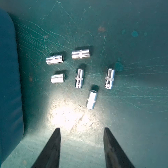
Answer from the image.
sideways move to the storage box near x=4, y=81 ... Left by 10 cm
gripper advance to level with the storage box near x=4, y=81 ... 7 cm
